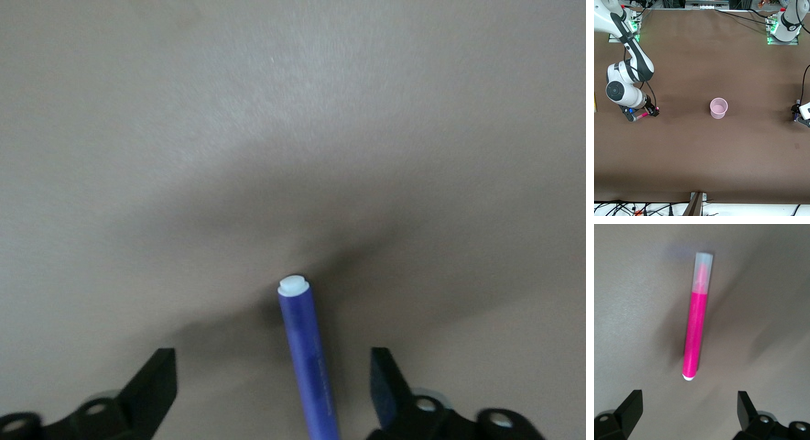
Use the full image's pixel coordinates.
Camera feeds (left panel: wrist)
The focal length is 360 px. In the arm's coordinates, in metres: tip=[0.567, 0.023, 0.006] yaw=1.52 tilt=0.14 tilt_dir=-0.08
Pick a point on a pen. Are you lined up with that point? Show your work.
Pen: at (307, 367)
Spot straight below the gripper: (275, 342)
Offset right in the picture ≈ 0.015 m
Offset up in the picture ≈ -0.007 m
Picture right, in the arm's axes = (cos(yaw), sin(yaw)) = (cos(1.52), sin(1.52)) = (0.051, 0.999)
Picture up, in the arm's axes = (-sin(yaw), cos(yaw)) = (-0.999, 0.051)
Move = offset right × picture right + offset up × picture up = 0.015 × (0.051, 0.999) + (-0.007) × (-0.999, 0.051) = (0.008, 0.015) m
New position = tip + move = (0.567, 0.023) + (0.008, 0.015) = (0.575, 0.038) m
Length of the move = √(0.008² + 0.015²) = 0.017 m
Lined up (within 0.02 m)? 0.017 < 0.02, so yes
